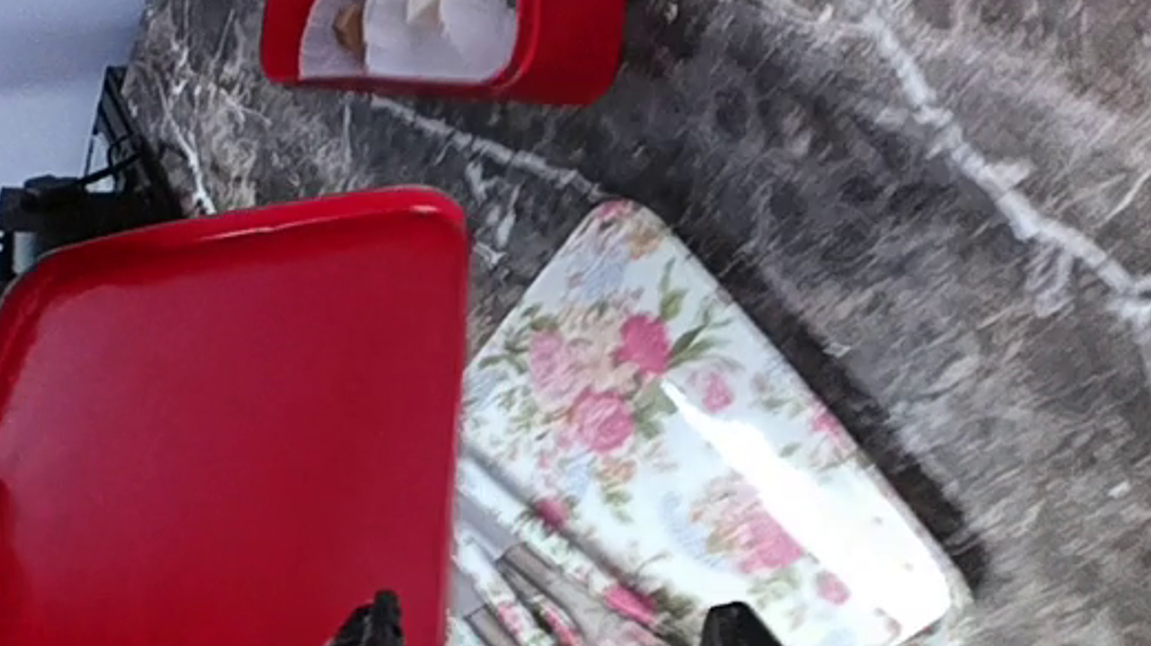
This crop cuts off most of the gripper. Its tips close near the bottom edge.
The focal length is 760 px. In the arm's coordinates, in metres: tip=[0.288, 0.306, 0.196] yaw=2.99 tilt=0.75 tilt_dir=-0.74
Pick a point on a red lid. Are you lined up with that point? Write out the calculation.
Red lid: pixel (206, 410)
Going straight down, the gripper lands at: (888, 379)
Error right in the image ≈ -0.133 m
Error up in the image ≈ 0.005 m (measured in the arm's xy plane; from this camera angle, the point appears below the landing spot)
Image right, in the arm's axes = (cos(yaw), sin(yaw)) = (cos(2.99), sin(2.99)) = (-0.989, 0.151)
Image up, in the arm's axes = (-sin(yaw), cos(yaw)) = (-0.151, -0.989)
Move = error right * image right + error up * image up = -0.133 * (-0.989, 0.151) + 0.005 * (-0.151, -0.989) = (0.131, -0.025) m
Goal = tip + move = (0.288, 0.306) + (0.131, -0.025) = (0.419, 0.281) m
Length of the move = sqrt(0.131^2 + (-0.025)^2) = 0.133 m
Lined up (within 0.02 m)? 0.133 >= 0.02, so no
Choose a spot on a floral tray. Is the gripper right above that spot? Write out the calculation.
Floral tray: pixel (640, 414)
Going straight down, the gripper lands at: (888, 379)
Error right in the image ≈ -0.098 m
Error up in the image ≈ -0.024 m
Image right, in the arm's axes = (cos(yaw), sin(yaw)) = (cos(2.99), sin(2.99)) = (-0.989, 0.151)
Image up, in the arm's axes = (-sin(yaw), cos(yaw)) = (-0.151, -0.989)
Move = error right * image right + error up * image up = -0.098 * (-0.989, 0.151) + (-0.024) * (-0.151, -0.989) = (0.101, 0.009) m
Goal = tip + move = (0.288, 0.306) + (0.101, 0.009) = (0.389, 0.315) m
Length of the move = sqrt(0.101^2 + 0.009^2) = 0.101 m
Lined up (within 0.02 m)? 0.101 >= 0.02, so no
